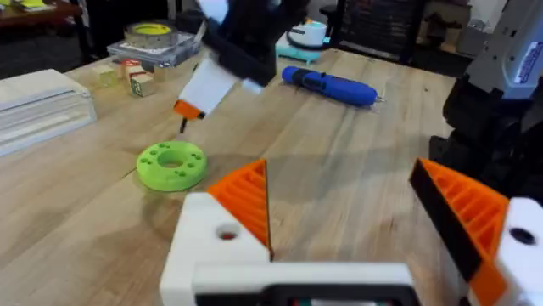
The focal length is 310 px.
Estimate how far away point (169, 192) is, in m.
0.387
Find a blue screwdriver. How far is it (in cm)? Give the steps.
Pixel: (330, 87)
Edges: (282, 70), (376, 100)
Size in pixels = sqrt((376 - 282)^2 + (100 - 70)^2) = 99 px
Actual size: about 20.8 cm
Distance from the camera = focal length * actual size / size in pixels = 310 * 20.8 / 99 = 65.1 cm
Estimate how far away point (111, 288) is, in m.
0.284
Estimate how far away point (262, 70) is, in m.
0.246
